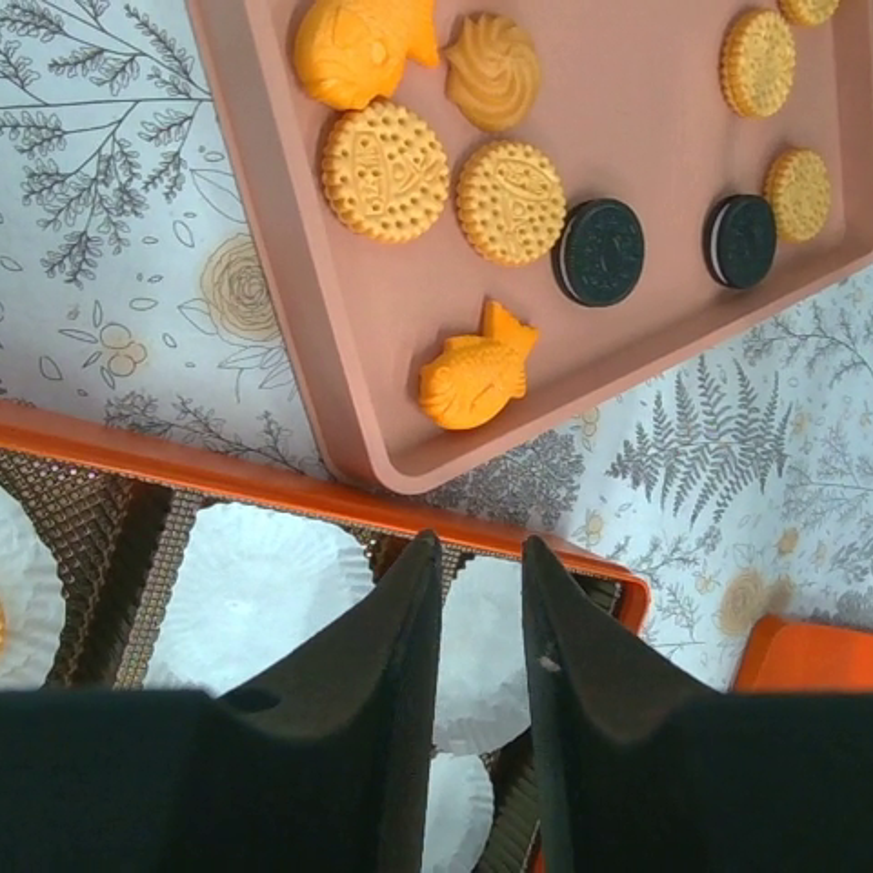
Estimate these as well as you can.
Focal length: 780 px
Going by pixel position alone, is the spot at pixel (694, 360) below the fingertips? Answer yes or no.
No.
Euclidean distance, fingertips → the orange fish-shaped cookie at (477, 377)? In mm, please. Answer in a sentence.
The orange fish-shaped cookie at (477, 377) is located 162 mm from the end effector's fingertips.
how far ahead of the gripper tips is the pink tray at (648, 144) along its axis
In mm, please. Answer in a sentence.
The remaining forward travel before the fingers are even with the pink tray is 253 mm.
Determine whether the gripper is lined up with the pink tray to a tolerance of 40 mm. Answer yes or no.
No.
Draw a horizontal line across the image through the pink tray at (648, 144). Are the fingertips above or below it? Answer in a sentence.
In the image, the fingertips are below the pink tray at (648, 144).
